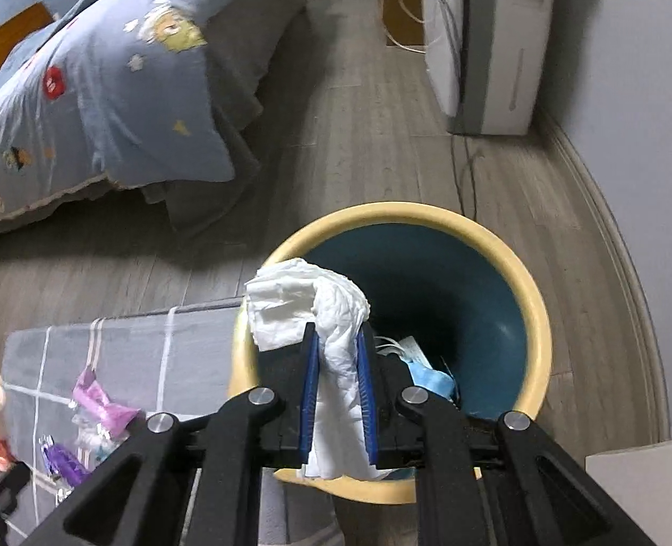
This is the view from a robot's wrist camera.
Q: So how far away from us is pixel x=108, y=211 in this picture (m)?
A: 0.800m
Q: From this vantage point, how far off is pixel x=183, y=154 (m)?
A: 0.478m
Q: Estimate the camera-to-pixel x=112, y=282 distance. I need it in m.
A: 0.659m
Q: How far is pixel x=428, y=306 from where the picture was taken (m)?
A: 0.392m
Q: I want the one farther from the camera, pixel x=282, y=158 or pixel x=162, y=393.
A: pixel x=282, y=158
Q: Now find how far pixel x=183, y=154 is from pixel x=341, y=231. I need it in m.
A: 0.349m
